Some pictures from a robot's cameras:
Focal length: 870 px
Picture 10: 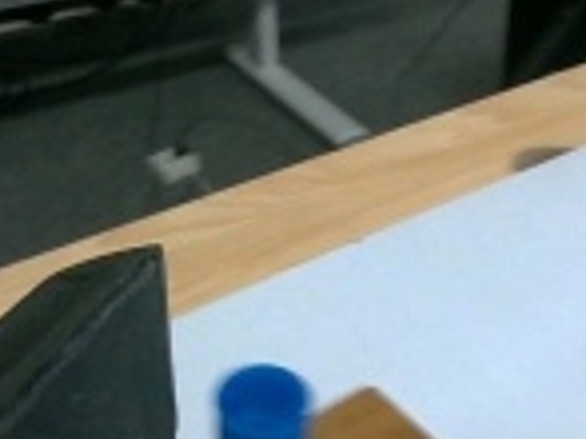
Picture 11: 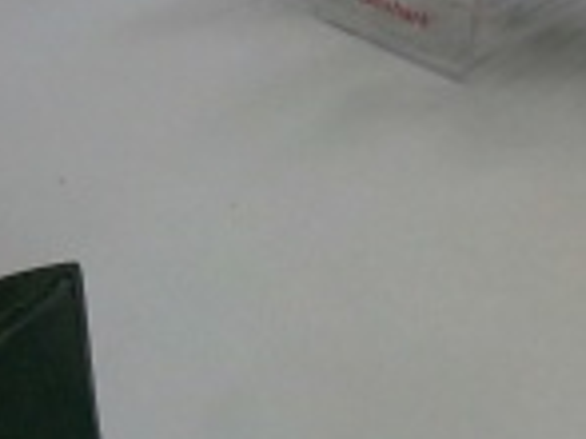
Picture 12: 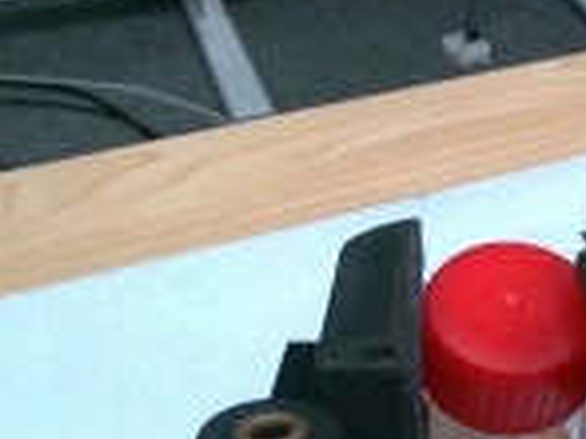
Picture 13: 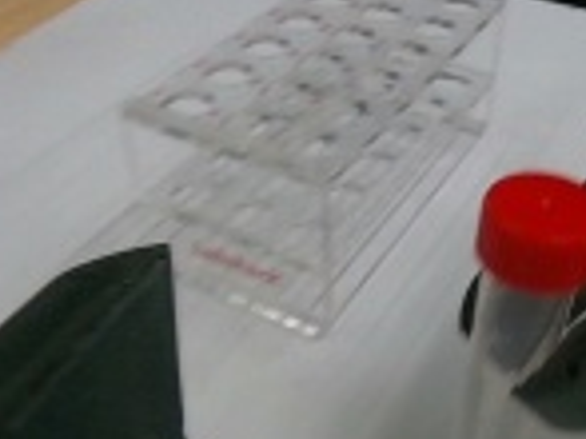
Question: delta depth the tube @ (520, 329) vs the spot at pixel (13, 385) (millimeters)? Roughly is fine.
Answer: 63 mm

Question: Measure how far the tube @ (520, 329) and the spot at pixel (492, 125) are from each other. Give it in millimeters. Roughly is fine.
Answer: 290 mm

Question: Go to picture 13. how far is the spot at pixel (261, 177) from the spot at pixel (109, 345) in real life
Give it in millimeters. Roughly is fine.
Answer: 217 mm

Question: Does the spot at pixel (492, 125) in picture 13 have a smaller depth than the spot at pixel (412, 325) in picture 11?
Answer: no

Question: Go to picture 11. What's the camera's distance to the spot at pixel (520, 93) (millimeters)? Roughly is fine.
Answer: 346 mm

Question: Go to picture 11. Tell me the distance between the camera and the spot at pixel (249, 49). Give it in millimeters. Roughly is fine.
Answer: 365 mm

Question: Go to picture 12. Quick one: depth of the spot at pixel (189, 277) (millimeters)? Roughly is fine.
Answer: 294 mm

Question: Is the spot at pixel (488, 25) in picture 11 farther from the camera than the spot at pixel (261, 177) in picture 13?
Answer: yes

